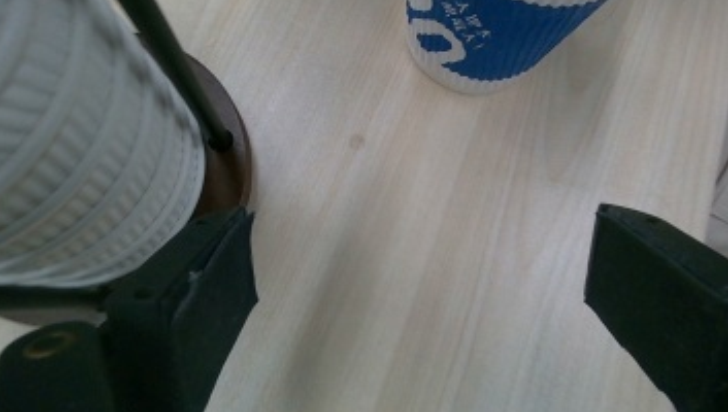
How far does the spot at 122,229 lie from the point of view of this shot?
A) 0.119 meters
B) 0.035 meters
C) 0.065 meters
A) 0.119 meters

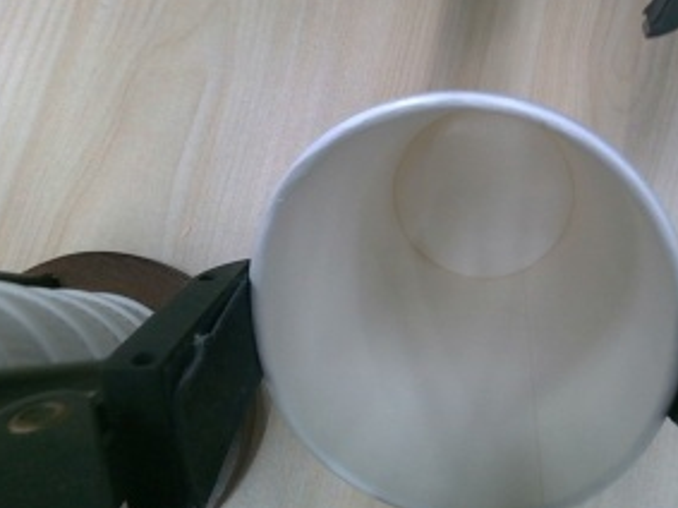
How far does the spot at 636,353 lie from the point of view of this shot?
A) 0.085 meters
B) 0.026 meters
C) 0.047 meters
A) 0.085 meters

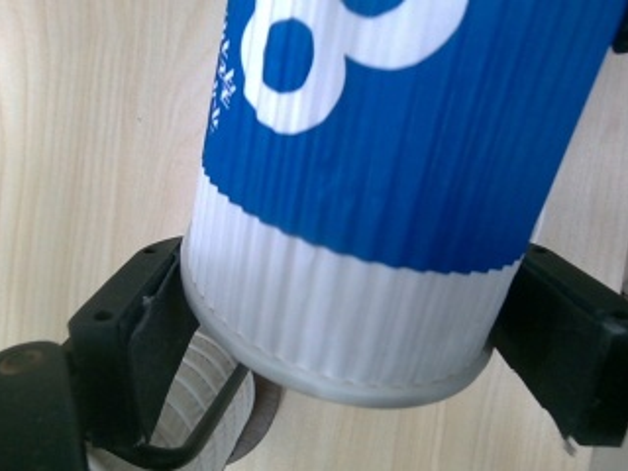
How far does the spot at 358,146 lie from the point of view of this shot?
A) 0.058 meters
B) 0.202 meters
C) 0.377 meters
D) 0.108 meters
A) 0.058 meters

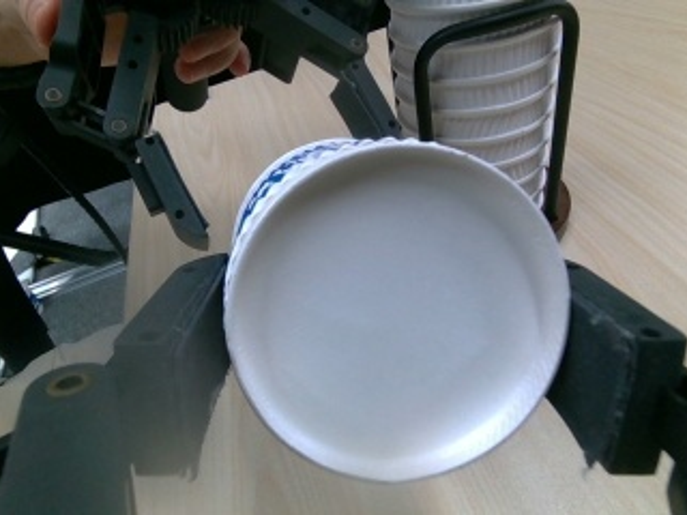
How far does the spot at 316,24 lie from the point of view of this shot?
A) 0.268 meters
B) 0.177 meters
B) 0.177 meters

